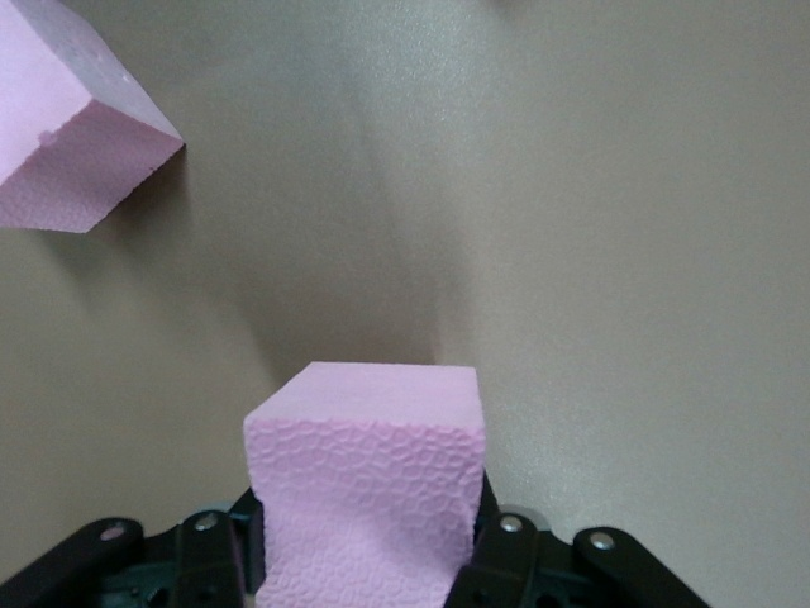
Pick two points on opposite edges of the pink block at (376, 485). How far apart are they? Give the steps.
Physical size ~ 5.6 cm
Edges: (252, 485), (480, 485)
Apparent size = 480 - 252 = 228 px
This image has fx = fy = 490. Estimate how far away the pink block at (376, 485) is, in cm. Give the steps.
Depth = focal length * physical size / apparent size = 490 * 5.6 / 228 = 12.0 cm
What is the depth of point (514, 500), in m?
0.22
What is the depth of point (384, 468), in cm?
11.5
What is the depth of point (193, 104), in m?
0.20
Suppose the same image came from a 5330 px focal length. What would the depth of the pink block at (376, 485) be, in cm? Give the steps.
Depth = focal length * physical size / apparent size = 5330 * 5.6 / 228 = 130.9 cm
